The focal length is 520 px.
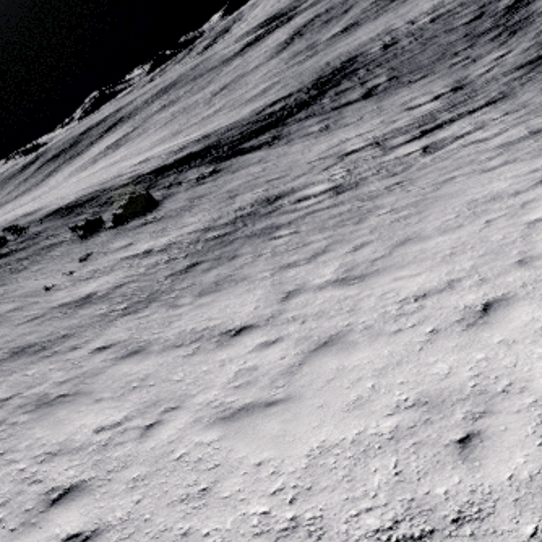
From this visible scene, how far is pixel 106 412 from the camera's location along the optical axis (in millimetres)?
7820

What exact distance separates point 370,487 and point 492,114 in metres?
17.1

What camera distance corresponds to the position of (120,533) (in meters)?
5.06

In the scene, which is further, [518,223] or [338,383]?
[518,223]

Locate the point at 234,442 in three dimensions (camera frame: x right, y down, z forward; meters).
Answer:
(-0.45, 2.02, 6.03)

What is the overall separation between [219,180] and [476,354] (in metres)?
20.5

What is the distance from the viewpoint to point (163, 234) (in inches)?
788

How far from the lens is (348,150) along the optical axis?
2214 centimetres

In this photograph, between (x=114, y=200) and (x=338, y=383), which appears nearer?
(x=338, y=383)

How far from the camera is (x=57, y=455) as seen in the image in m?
7.00

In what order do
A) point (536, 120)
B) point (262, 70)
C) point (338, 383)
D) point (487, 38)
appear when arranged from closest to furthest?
point (338, 383), point (536, 120), point (487, 38), point (262, 70)

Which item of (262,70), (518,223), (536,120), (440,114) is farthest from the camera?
(262,70)

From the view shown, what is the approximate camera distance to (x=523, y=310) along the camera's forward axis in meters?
6.78

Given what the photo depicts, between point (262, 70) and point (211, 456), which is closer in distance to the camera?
point (211, 456)

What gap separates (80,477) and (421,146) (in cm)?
1637

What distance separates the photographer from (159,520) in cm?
507

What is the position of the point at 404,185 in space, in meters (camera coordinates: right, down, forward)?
(3.76, -2.44, 15.71)

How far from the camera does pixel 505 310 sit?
6.95 metres

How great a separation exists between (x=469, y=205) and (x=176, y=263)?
8.21 meters

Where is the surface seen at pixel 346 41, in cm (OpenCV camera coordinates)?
(598, -1910, 4518)

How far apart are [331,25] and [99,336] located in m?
55.7

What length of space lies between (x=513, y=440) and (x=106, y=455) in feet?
15.8

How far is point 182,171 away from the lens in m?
30.1
